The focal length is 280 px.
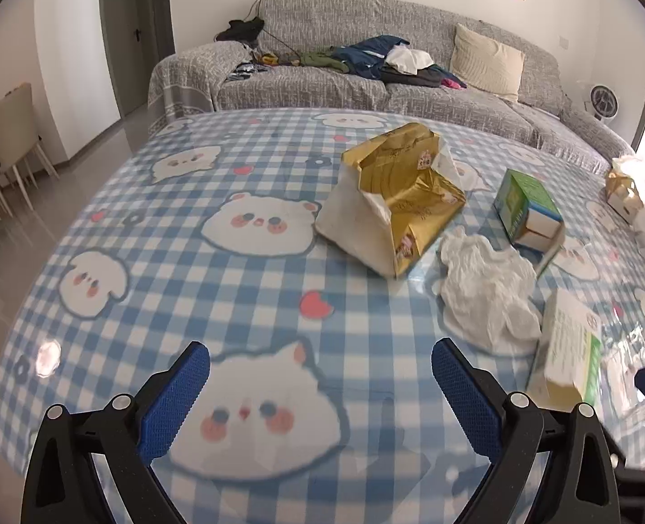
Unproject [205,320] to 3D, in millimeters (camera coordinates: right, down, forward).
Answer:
(-77, 38, 169)

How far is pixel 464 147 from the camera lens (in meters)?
0.368

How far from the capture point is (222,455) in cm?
11.4

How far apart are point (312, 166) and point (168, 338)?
0.750ft

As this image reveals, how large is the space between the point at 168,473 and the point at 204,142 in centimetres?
39.6

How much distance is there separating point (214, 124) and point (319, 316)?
399mm

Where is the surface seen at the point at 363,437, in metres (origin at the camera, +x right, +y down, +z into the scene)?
(0.022, 0.093, 0.124)

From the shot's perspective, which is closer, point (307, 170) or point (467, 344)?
point (467, 344)

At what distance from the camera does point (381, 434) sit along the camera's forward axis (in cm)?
12.6

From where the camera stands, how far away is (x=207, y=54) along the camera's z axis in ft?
2.531

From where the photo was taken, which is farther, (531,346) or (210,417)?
(531,346)

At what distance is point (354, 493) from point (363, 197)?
0.540 ft

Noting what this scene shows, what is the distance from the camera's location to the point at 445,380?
0.093 metres

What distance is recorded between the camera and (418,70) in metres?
0.922

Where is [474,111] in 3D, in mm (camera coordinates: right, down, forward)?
(560, -555, 799)

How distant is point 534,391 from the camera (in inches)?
4.93

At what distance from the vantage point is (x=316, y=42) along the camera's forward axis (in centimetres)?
109.1

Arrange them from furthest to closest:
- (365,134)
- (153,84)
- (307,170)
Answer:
(153,84)
(365,134)
(307,170)

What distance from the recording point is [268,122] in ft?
1.296

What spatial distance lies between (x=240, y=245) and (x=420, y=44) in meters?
1.515

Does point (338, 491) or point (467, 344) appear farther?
point (467, 344)

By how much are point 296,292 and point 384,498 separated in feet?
0.461

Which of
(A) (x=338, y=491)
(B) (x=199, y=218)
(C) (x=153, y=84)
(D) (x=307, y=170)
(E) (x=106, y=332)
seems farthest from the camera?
(C) (x=153, y=84)
